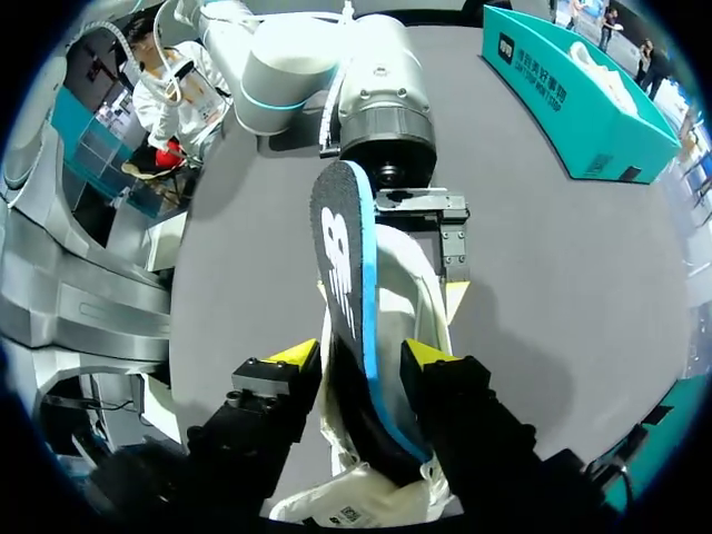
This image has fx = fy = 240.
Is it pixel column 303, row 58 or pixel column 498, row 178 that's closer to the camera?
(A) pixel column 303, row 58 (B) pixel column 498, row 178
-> A
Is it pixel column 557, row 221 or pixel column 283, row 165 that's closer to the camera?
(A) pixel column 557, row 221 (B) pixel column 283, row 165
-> A
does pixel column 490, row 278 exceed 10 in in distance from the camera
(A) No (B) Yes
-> A
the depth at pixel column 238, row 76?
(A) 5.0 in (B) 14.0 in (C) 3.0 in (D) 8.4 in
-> D
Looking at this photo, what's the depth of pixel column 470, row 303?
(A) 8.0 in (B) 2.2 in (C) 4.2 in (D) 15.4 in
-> A
